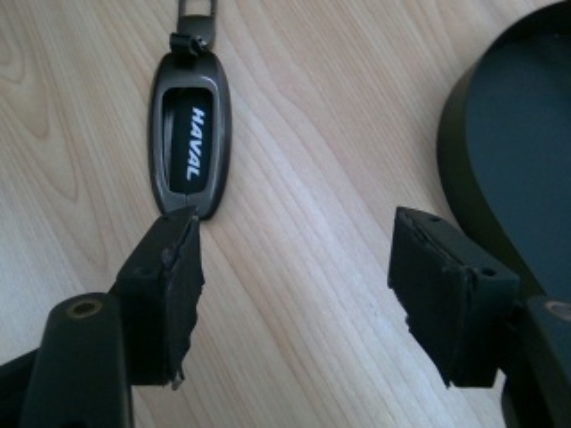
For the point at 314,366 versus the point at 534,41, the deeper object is the point at 534,41.
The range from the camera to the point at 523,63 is 223 mm.
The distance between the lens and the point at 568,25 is 220 mm.
